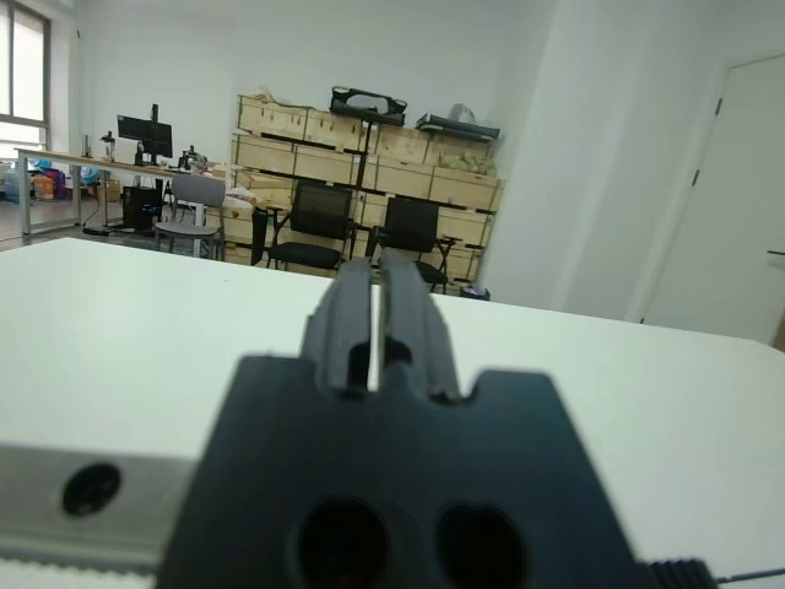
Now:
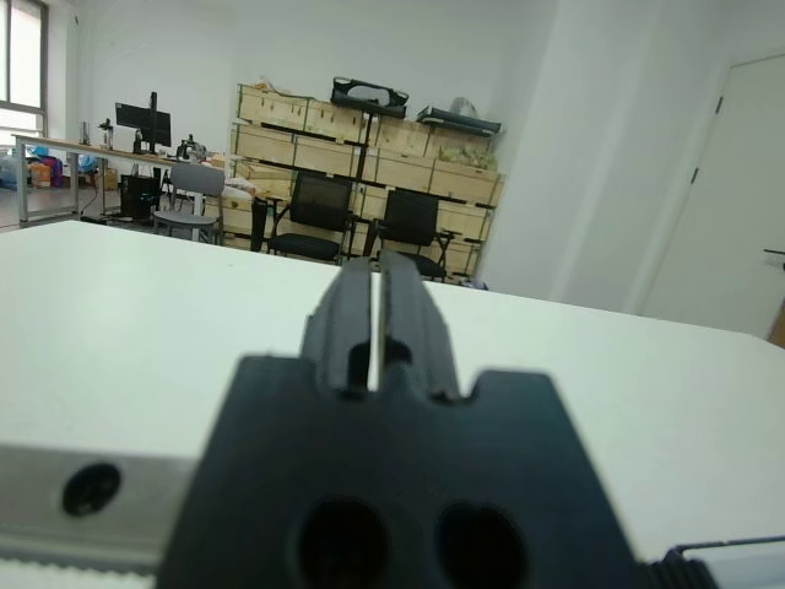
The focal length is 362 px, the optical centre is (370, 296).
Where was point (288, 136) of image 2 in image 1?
[288, 146]
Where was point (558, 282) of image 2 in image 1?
[560, 287]
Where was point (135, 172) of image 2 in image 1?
[137, 183]
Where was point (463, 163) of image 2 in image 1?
[462, 170]
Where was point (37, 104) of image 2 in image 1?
[40, 118]
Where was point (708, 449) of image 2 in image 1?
[713, 468]
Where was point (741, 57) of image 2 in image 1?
[739, 58]
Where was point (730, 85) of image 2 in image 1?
[729, 86]
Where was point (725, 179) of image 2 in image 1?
[726, 181]
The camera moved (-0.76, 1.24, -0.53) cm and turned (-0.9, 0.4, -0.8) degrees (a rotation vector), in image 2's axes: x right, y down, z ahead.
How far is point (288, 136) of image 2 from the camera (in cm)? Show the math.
In image 1: (288, 146)
Lens distortion: small
Corrected for the turn = (288, 146) rotated by (0.9, -0.4, 0.8) degrees = (287, 138)
Disparity in y = 138 − 136 = 2 px, too small to triangulate
Estimated depth ≈ 263.7 cm
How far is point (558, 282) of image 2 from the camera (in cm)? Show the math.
In image 1: (560, 287)
Lens distortion: small
Corrected for the turn = (560, 287) rotated by (0.9, -0.4, 0.8) degrees = (557, 284)
Disparity in y = 284 − 282 = 2 px, too small to triangulate
Estimated depth ≈ 292.2 cm
